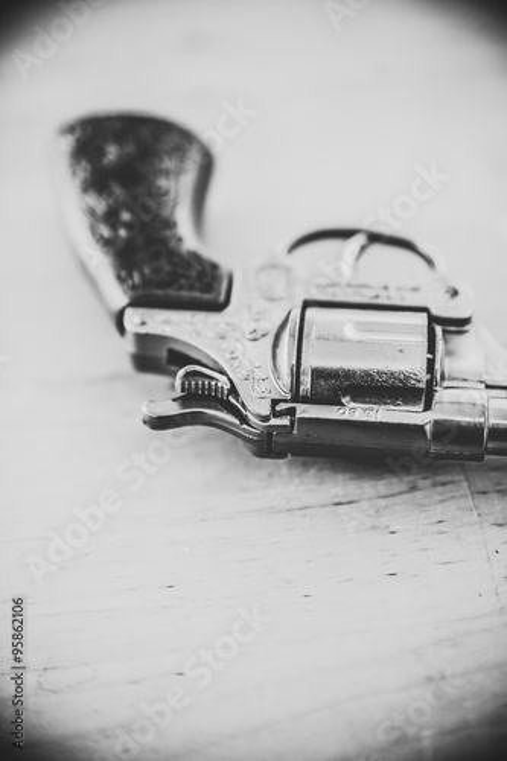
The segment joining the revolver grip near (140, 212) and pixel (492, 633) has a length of 13.3 centimeters.
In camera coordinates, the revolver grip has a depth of 31.3 centimeters.
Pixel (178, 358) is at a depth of 30.0 centimeters.
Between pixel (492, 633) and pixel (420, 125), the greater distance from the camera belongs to pixel (420, 125).
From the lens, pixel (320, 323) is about 28.5 centimeters away.
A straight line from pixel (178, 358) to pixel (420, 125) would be 13.2 centimeters long.
